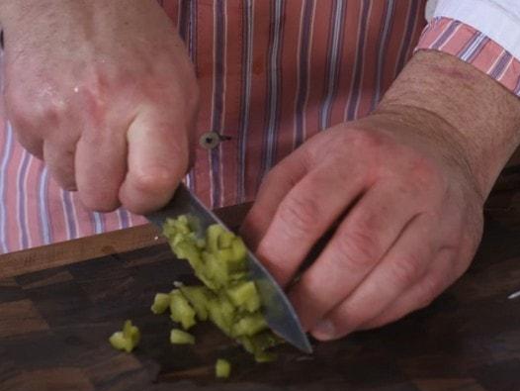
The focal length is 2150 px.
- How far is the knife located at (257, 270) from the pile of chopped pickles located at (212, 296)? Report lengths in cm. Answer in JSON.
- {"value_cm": 7}
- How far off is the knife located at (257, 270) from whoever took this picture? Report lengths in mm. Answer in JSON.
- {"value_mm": 1388}
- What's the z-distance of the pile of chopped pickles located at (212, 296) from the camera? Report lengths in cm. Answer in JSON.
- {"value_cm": 145}
